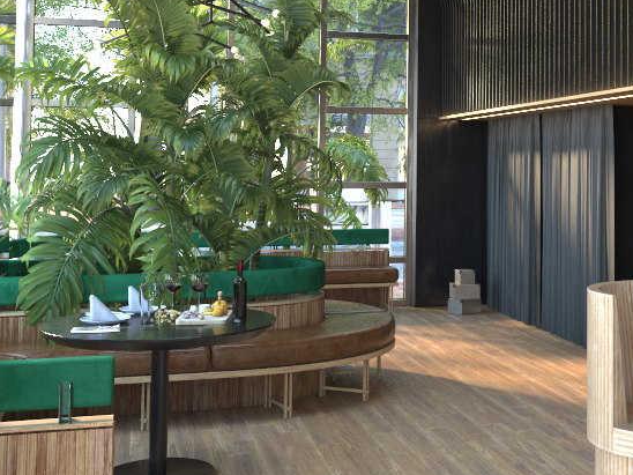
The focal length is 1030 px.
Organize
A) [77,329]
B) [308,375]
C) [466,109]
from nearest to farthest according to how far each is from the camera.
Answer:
[77,329], [308,375], [466,109]

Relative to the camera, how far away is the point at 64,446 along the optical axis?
375 centimetres

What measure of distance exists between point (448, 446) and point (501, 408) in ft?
3.06

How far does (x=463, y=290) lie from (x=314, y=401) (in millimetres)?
4033

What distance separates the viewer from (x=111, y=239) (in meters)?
6.79

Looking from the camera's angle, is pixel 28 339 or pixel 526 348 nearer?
pixel 28 339

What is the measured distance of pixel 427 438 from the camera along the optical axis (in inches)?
231

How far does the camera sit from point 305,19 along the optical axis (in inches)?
292

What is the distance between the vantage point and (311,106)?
1108 centimetres

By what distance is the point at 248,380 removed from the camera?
6782 millimetres

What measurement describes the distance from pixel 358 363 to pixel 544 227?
2400mm

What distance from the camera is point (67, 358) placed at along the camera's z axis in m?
3.79

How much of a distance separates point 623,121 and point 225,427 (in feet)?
13.4

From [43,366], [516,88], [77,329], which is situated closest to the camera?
[43,366]

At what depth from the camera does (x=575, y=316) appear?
28.4ft

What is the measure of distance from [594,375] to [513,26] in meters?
6.13

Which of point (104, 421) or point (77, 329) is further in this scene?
point (77, 329)

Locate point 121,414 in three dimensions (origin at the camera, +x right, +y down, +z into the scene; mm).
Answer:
(-1143, 1045, 6650)

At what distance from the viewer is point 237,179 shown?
671 centimetres

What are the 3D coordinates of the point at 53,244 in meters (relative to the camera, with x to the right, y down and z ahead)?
(-1.54, 0.02, 6.50)

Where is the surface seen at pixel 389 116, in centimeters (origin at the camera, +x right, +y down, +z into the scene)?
(79, -132, 1123)

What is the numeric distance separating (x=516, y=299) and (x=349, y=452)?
478 centimetres

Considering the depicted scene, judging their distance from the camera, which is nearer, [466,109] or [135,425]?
[135,425]
